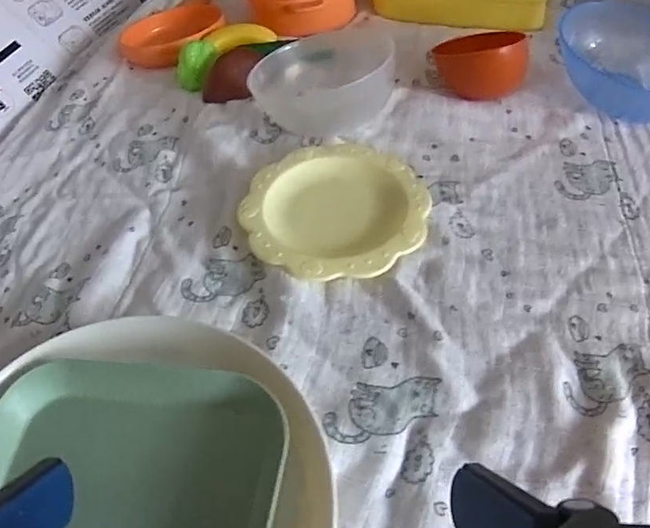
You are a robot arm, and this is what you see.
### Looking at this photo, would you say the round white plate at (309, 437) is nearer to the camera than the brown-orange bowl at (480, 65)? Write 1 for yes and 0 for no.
1

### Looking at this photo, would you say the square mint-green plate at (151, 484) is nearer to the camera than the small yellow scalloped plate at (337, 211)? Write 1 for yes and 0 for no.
1

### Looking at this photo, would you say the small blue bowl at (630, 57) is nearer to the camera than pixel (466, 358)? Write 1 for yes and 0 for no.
0

